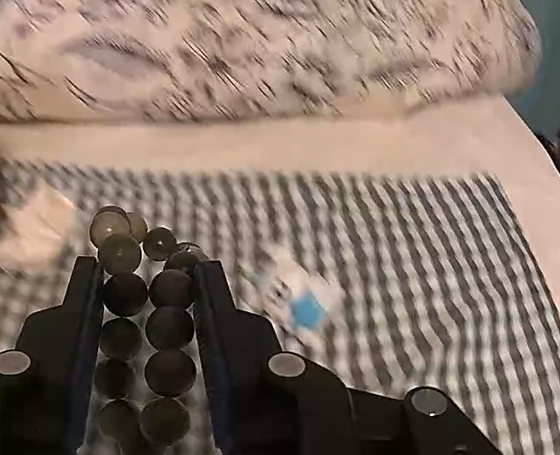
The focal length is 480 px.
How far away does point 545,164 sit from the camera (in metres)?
0.569

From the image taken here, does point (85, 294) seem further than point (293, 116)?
No

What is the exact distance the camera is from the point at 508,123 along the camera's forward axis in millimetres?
634

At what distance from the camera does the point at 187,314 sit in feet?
0.402

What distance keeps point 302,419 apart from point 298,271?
0.292 meters

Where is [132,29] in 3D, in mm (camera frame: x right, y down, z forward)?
(-152, -210, 462)

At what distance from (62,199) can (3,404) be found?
1.199ft

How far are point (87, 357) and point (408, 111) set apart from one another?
0.583 metres

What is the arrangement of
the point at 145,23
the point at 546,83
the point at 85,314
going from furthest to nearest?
the point at 546,83, the point at 145,23, the point at 85,314

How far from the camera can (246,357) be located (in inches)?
3.43

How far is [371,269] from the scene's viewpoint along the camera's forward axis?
417 millimetres

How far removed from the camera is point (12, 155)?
0.454 meters

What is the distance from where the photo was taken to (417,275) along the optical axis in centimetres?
41.7

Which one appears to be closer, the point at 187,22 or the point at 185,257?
the point at 185,257

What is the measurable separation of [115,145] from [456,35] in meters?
0.466

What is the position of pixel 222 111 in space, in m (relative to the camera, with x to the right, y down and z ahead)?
(-0.063, -0.129, 0.524)

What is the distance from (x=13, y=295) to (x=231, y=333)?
323mm

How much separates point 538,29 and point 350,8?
3.795ft

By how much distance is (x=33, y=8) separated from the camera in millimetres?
430

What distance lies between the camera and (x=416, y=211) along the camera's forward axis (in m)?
0.472

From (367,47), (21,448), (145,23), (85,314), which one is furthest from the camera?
(367,47)

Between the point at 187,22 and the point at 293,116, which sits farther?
the point at 293,116

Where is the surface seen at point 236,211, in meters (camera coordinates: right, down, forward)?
(-0.041, -0.015, 0.446)
